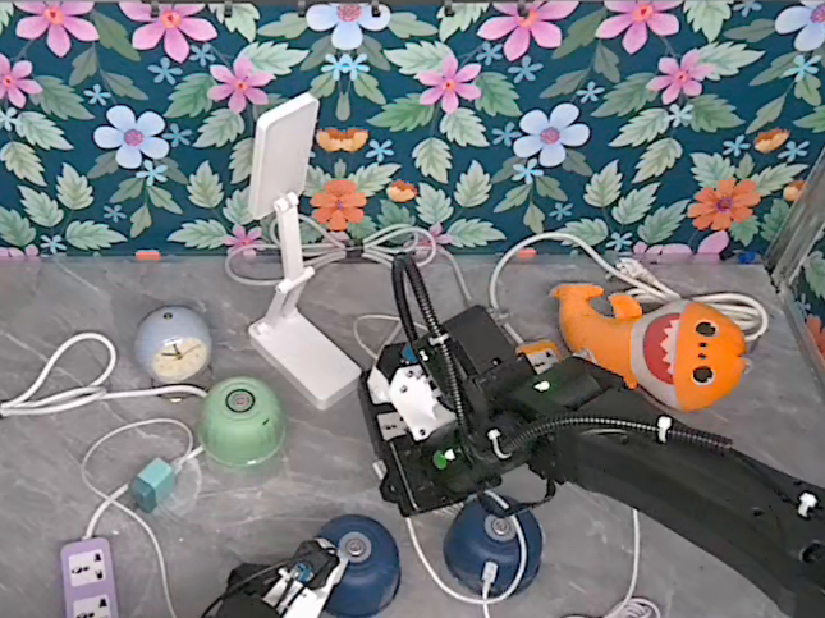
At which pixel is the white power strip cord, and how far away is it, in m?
(637, 278), 1.179 m
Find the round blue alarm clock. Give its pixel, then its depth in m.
(173, 343), 1.041 m
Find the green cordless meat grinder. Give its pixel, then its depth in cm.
(242, 419), 94.4 cm
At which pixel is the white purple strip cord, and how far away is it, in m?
(78, 371), 1.116 m
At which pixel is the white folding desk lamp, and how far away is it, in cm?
(283, 141), 86.7 cm
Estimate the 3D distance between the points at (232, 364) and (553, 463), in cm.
54.9
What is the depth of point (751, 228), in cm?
123.3
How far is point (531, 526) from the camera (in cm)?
86.7
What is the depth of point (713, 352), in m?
1.02
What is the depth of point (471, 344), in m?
0.71
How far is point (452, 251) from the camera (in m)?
1.23
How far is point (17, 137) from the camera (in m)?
1.12
